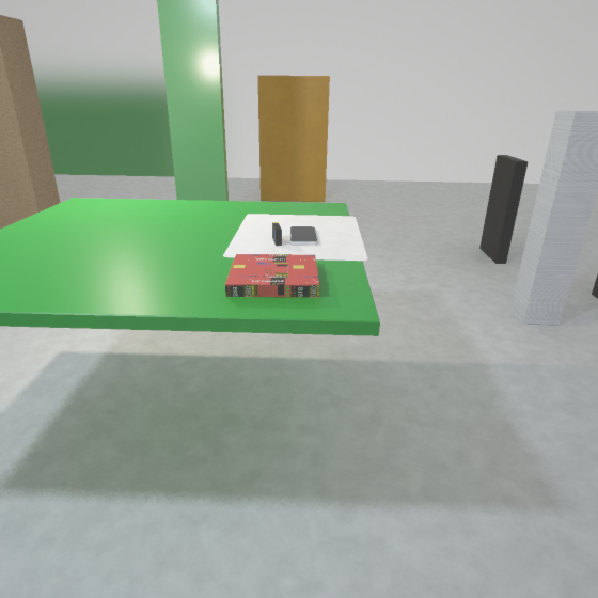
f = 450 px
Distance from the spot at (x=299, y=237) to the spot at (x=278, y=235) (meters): 0.073
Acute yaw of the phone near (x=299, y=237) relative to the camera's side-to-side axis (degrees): 89
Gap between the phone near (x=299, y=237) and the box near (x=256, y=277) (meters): 0.143
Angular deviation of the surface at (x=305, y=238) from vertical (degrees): 88
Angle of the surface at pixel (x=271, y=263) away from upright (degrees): 90
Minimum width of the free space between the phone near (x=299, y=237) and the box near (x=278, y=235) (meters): 0.023
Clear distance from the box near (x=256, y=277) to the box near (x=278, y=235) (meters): 0.136
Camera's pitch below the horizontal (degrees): 25
